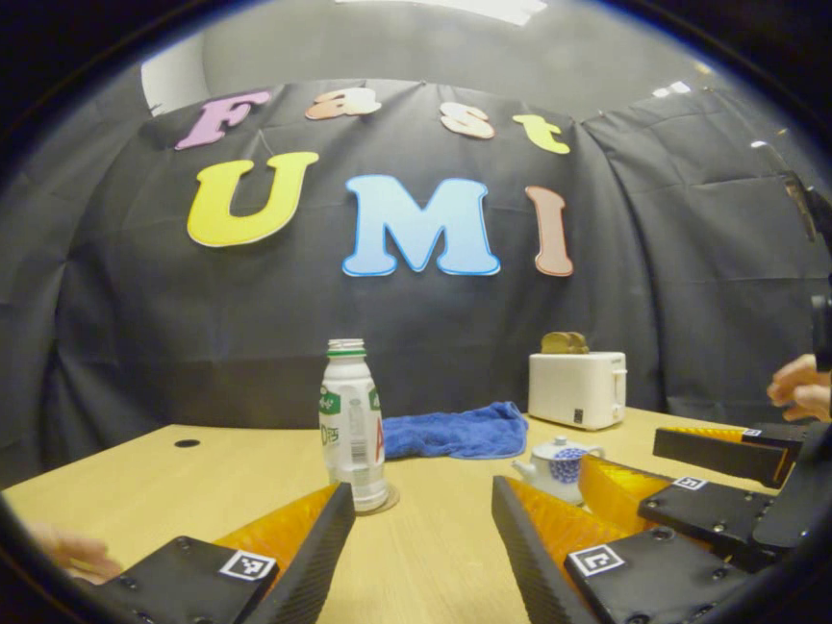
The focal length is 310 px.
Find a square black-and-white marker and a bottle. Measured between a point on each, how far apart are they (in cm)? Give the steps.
Square black-and-white marker: pixel (256, 563), depth ≈ 6.2 cm
Bottle: pixel (350, 414), depth ≈ 29.6 cm
Gap in the image plane ≈ 1.9 cm
Depth gap = 29.6 − 6.2 = 23.4 cm
Total distance = √(gap in the image plane² + depth gap²) = √(1.9² + 23.4²) = 23.5 cm
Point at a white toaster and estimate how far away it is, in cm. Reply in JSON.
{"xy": [577, 381], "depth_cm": 58.7}
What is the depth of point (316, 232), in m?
0.669
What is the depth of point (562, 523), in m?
0.092
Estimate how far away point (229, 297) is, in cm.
61.7
